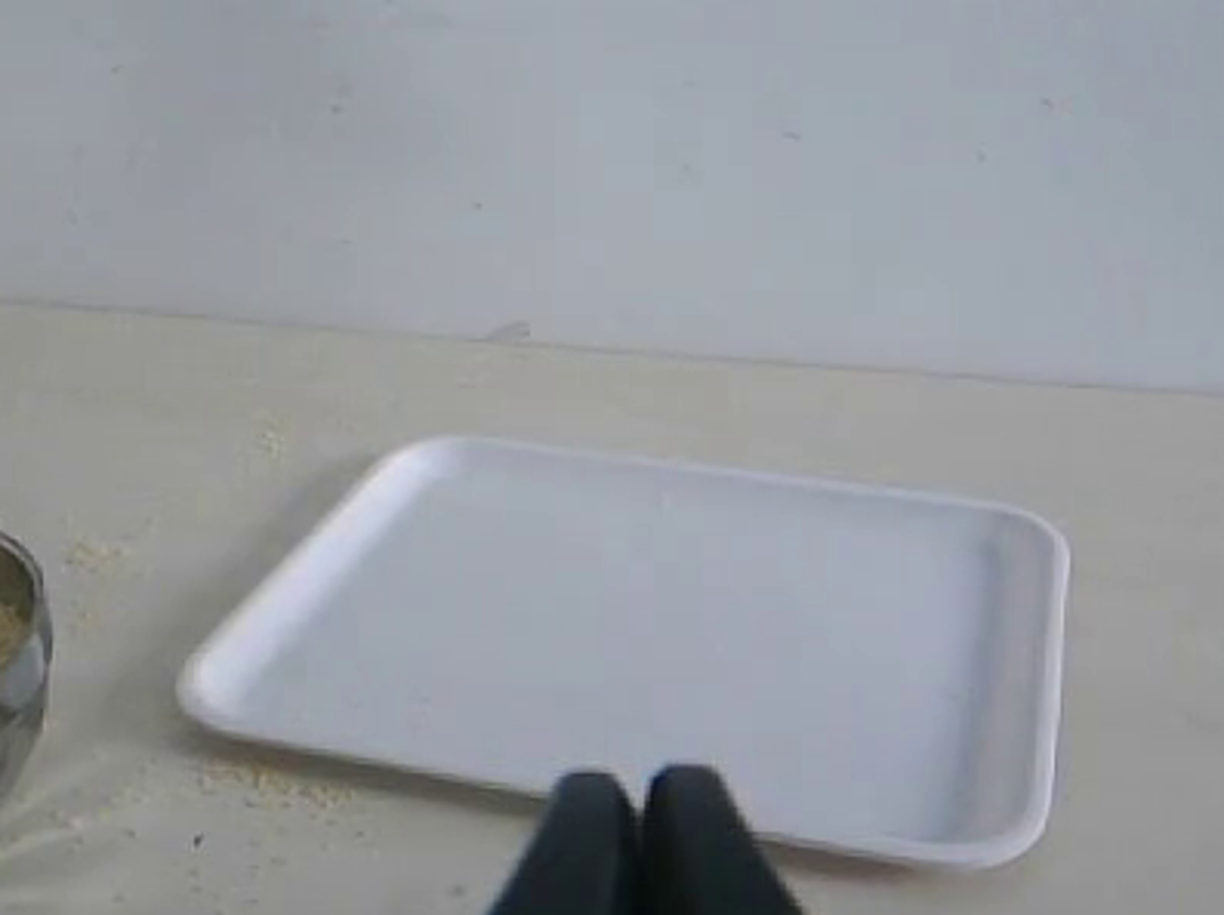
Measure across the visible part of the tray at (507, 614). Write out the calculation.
Physical span ≈ 26.5 cm
Opposite edges: (271, 579), (1060, 700)
Apparent span = √((1060 - 271)² + (700 - 579)²) = 798 px
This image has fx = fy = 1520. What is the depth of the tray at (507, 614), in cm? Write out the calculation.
Depth = focal length · physical span / apparent span = 1520 · 26.5 / 798 = 50.5 cm
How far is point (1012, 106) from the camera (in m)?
0.62
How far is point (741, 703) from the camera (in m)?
0.48
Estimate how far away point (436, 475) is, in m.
0.61
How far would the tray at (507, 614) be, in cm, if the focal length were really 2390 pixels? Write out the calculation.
Depth = focal length · physical span / apparent span = 2390 · 26.5 / 798 = 79.4 cm
